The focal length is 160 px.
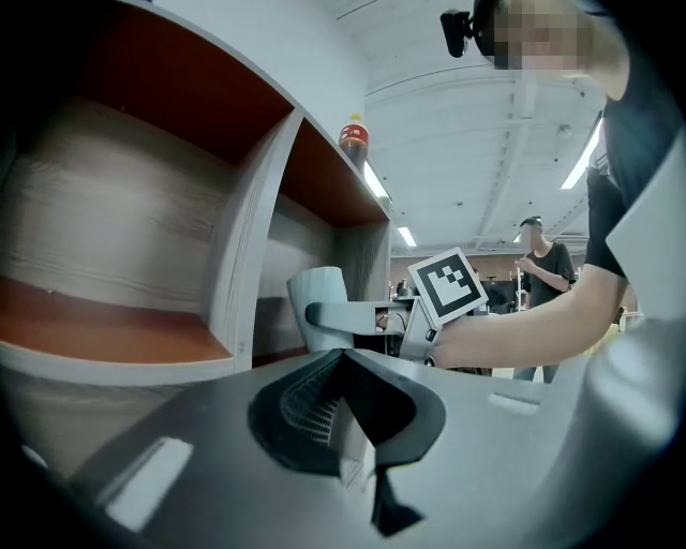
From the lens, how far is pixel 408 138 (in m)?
1.494

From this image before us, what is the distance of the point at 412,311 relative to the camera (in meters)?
0.136

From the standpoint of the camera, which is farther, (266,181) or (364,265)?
(364,265)

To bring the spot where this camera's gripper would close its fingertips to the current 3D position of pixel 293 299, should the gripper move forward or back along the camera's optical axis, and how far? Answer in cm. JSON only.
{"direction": "forward", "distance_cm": 8.7}

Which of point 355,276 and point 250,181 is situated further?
point 355,276

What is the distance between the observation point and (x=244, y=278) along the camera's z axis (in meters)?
0.086

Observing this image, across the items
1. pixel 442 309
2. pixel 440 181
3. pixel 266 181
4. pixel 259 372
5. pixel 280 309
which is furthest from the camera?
pixel 440 181

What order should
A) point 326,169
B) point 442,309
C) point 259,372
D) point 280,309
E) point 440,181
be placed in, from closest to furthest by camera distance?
point 259,372 → point 442,309 → point 326,169 → point 280,309 → point 440,181

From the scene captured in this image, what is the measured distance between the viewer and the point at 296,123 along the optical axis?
11.0 centimetres

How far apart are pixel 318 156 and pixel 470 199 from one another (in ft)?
10.676

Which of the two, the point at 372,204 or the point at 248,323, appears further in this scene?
the point at 372,204

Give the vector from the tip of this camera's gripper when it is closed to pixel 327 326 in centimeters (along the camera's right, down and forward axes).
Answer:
(-2.5, 0.5, 5.5)

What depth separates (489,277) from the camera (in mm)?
3345

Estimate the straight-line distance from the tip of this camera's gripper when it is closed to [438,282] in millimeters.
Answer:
96

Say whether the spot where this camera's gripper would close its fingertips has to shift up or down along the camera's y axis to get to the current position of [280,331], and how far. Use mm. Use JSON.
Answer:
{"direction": "down", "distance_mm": 46}

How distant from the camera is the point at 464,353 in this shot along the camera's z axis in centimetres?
14.0

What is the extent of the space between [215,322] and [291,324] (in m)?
0.172

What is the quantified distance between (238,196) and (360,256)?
0.252m

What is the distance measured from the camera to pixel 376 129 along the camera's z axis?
144.7 cm

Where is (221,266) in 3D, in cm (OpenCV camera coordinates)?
(-9.8, -0.4, 11.2)

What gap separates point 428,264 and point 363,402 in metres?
0.130

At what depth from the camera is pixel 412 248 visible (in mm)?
4369

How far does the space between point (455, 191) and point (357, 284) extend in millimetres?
2898

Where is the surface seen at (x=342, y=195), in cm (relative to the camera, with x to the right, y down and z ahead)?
(-0.1, -12.3, 24.8)

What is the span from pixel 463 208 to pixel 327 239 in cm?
336.7

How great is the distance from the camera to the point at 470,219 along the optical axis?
279.5 centimetres

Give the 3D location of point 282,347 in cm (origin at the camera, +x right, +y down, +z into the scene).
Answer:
(-10.3, 13.0, 24.9)
